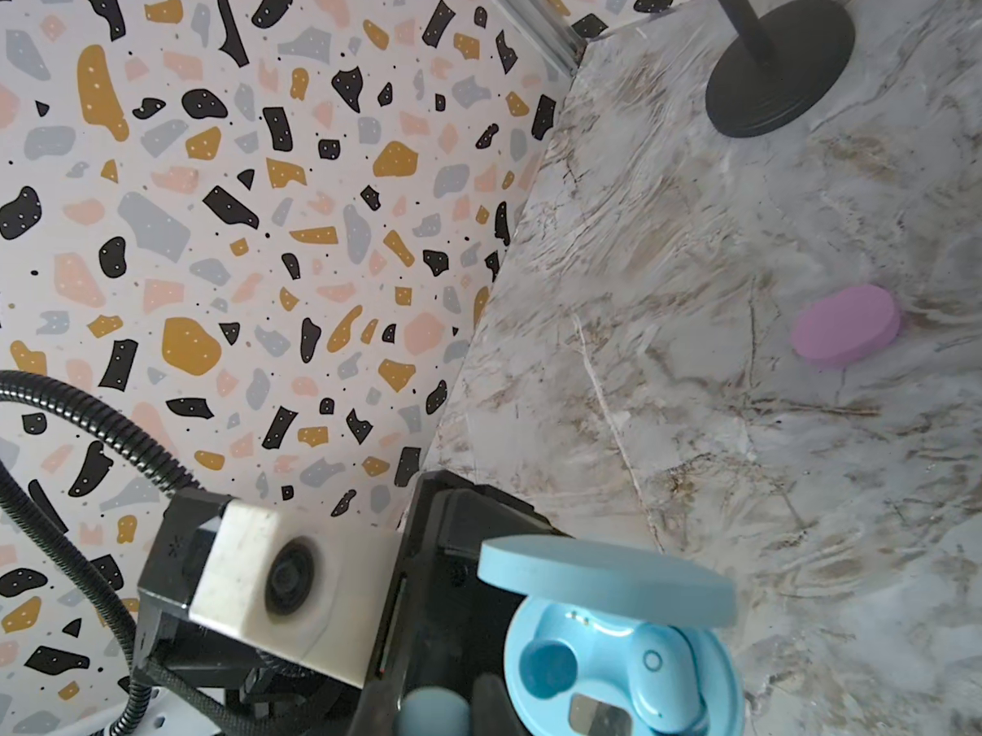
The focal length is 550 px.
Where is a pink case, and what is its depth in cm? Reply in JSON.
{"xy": [844, 328], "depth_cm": 36.0}
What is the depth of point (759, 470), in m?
0.396
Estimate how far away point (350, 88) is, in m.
0.634
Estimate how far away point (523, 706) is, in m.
0.144
